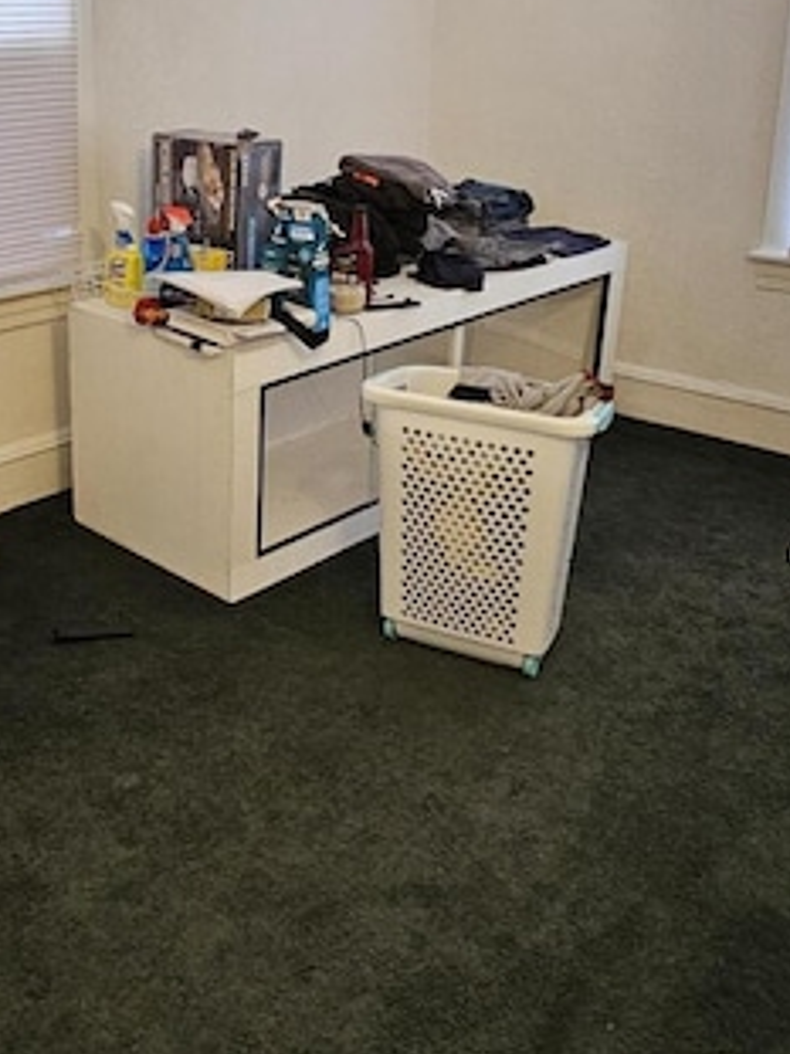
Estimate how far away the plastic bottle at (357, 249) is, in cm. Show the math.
Opposite edges: (355, 203), (354, 307)
Actual size ≈ 28.1 cm
Size in the image = √((355 − 354)² + (307 − 203)²) = 104 px
Focal length ≈ 1180 px
Depth = focal length × actual size / size in the image = 1180 × 28.1 / 104 = 318.8 cm
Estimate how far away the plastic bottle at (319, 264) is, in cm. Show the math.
Opposite edges: (321, 208), (321, 336)
Actual size ≈ 31.9 cm
Size in the image = 336 − 208 = 128 px
Depth = focal length × actual size / size in the image = 1180 × 31.9 / 128 = 294.1 cm
